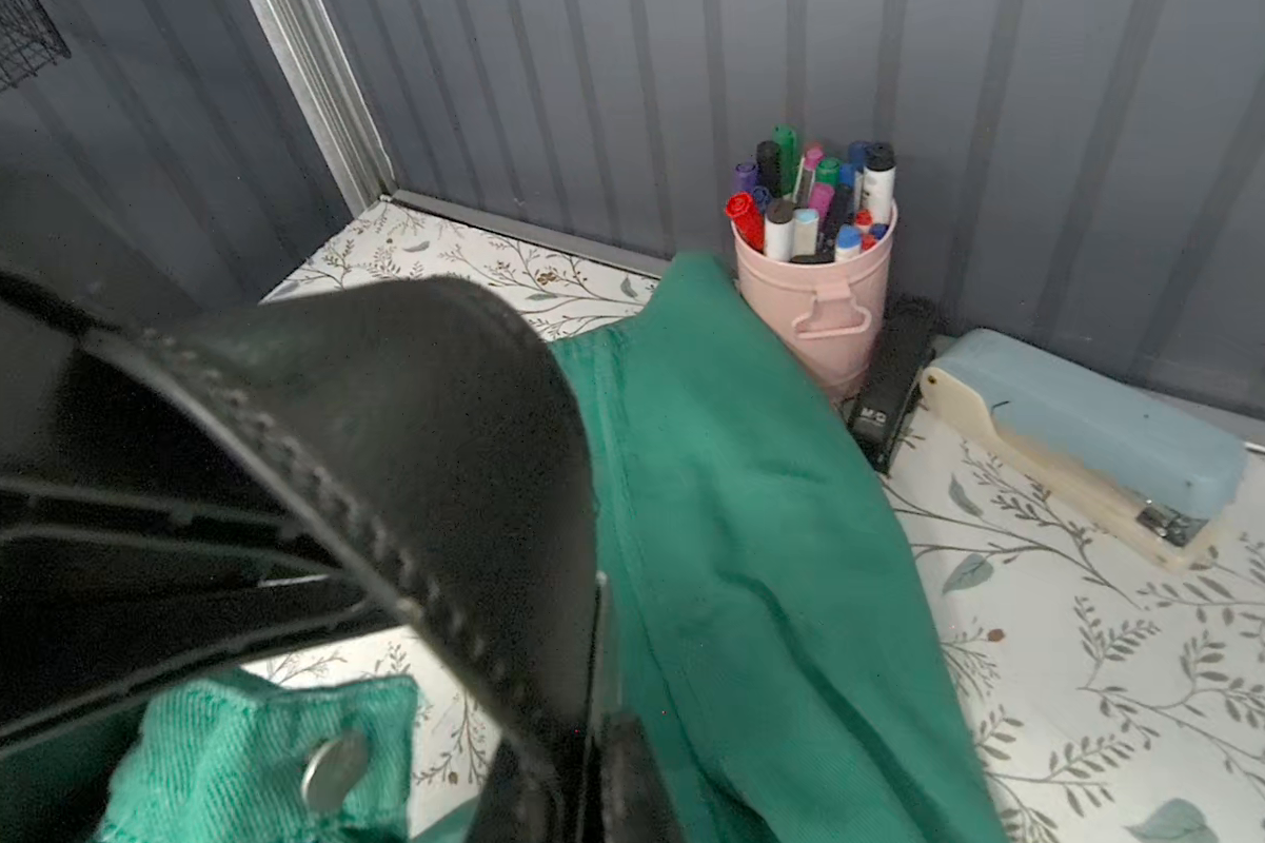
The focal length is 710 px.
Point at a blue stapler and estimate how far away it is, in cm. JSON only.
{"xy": [1113, 449], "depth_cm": 35.1}
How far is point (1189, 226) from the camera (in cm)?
37.8
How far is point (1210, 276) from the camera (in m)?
0.388
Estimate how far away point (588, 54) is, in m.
0.537
